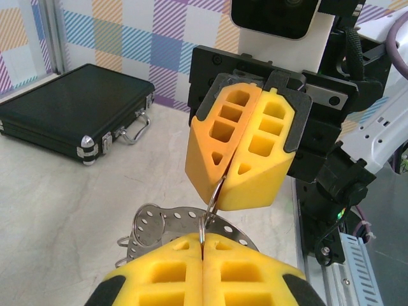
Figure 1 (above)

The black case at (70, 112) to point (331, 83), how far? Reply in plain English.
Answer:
They're about 48.3 cm apart.
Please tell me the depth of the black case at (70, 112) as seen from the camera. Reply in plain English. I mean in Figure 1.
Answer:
Approximately 49.2 cm.
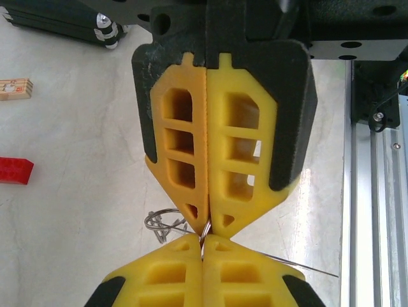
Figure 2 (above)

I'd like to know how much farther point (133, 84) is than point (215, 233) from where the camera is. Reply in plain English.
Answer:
Point (133, 84) is 32.0 cm farther back.
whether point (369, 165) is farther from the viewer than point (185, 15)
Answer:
yes
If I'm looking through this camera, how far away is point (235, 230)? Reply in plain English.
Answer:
Close to 8.6 cm.
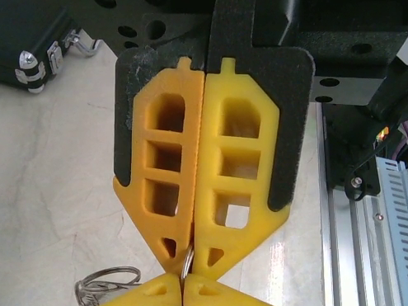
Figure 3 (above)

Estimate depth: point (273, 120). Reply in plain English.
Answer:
8.1 cm or so.
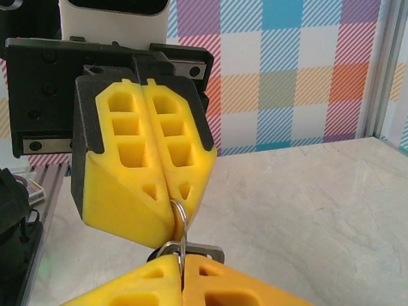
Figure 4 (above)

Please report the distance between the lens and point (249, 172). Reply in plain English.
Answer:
Estimated at 67.7 cm.
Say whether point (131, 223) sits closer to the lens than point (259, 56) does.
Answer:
yes
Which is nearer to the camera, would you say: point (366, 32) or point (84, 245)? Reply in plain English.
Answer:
It's point (84, 245).
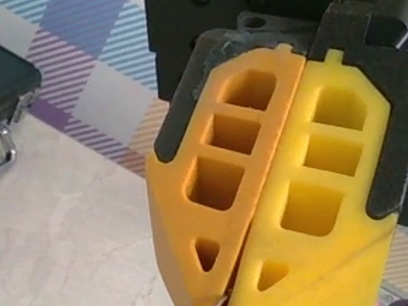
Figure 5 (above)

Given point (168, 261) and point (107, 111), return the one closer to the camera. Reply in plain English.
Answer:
Point (168, 261) is nearer.
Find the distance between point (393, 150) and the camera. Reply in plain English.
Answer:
About 10.9 cm.
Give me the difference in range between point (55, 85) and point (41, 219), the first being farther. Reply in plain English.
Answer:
21.5 cm.
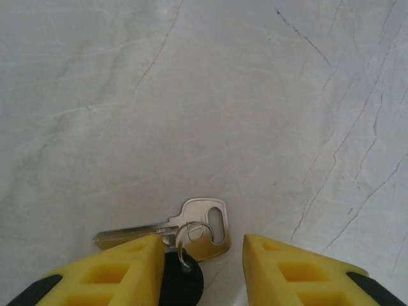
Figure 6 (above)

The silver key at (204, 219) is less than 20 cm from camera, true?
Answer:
yes
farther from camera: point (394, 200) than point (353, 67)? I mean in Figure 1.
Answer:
yes
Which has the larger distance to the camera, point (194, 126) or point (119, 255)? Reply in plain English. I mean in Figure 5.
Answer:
It's point (119, 255).
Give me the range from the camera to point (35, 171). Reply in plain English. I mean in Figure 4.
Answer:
About 69.8 cm from the camera.
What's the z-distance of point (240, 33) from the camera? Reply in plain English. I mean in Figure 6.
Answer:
About 12.8 cm.
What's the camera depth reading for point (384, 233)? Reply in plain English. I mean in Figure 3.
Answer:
Its depth is about 41.4 cm.
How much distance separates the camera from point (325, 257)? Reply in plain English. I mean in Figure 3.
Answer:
Somewhere near 38.1 cm.
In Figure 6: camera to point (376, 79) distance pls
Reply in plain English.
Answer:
15.1 cm, roughly.
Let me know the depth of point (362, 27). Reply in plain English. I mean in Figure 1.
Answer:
27.0 cm, roughly.
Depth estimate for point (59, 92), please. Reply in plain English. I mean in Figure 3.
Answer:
44.7 cm from the camera.
